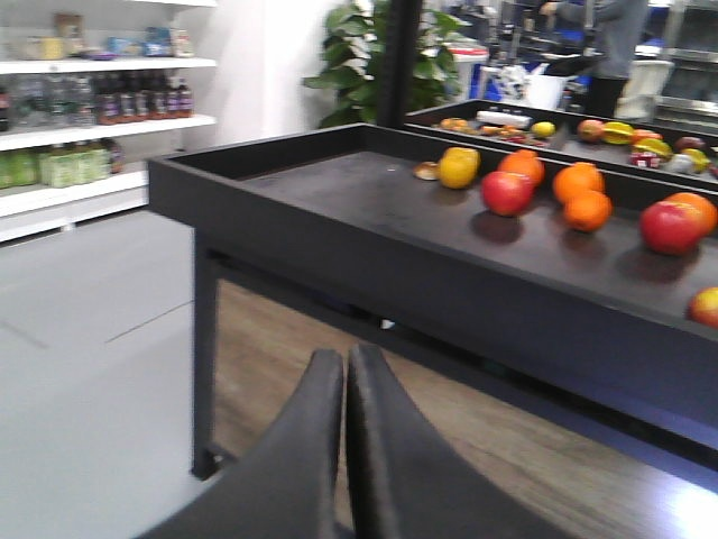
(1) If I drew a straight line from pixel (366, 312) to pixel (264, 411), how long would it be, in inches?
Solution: 14.5 in
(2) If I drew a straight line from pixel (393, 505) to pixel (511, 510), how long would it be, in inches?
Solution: 0.5 in
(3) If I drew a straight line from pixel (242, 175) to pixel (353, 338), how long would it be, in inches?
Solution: 18.0 in
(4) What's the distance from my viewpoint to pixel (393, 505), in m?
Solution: 0.064 m
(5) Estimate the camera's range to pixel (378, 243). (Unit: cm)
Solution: 77.2 cm
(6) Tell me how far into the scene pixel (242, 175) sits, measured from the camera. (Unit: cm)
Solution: 118.3 cm
